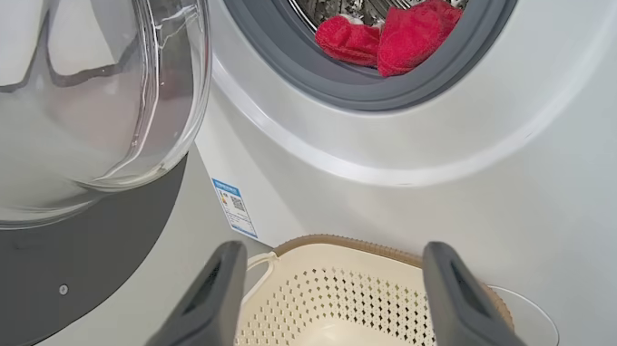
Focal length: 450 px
> delta depth point x=338, y=220 vs point x=493, y=28?
217 mm.
> Is point x=461, y=157 nearer than 700 mm to the camera or not?
Yes.
> Please report the distance between the lens and point x=240, y=167.
603 mm.
> What's the length of the vector from point x=240, y=167 to point x=461, y=157?
305 mm.
> In this picture, how far from the camera is point x=340, y=312?
577 mm.
> What is the distance between the camera and point x=558, y=13?
292 mm.
